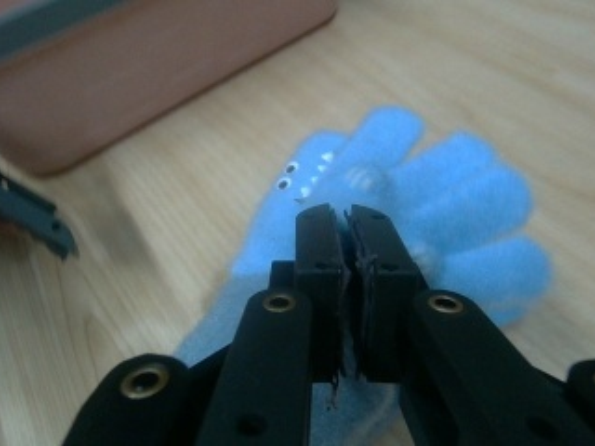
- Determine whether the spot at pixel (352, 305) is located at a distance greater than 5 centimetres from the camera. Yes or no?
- Yes
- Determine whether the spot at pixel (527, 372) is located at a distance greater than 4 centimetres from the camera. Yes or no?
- Yes
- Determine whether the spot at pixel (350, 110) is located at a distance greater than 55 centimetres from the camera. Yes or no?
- No
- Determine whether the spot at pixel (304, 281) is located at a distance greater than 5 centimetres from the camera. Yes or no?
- Yes
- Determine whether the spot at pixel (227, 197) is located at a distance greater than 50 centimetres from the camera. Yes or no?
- No
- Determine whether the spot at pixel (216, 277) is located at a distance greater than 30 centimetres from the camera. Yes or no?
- No
